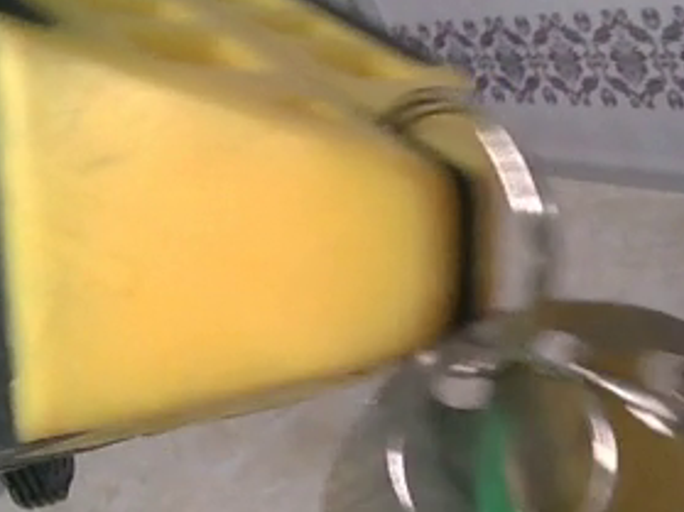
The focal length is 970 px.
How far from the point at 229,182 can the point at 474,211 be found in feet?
0.066

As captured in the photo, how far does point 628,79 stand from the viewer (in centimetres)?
64.1

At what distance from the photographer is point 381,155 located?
7.9cm

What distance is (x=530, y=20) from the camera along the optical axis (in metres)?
0.686

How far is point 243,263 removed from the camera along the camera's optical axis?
0.262ft

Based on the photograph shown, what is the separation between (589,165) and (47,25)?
2.190ft

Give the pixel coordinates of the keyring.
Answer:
(538,229)

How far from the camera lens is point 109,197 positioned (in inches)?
3.16

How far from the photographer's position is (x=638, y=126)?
0.657m

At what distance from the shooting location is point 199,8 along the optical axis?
0.340 ft

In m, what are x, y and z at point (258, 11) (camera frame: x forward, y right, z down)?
(0.117, -0.009, -0.028)

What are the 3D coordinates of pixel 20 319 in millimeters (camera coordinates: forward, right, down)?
(83, -26, 5)

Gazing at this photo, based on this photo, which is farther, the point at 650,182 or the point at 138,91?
the point at 650,182

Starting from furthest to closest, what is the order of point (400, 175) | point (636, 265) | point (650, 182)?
point (650, 182) → point (636, 265) → point (400, 175)

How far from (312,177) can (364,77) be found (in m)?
0.028

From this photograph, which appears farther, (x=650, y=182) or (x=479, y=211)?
(x=650, y=182)

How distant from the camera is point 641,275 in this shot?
54.7 centimetres
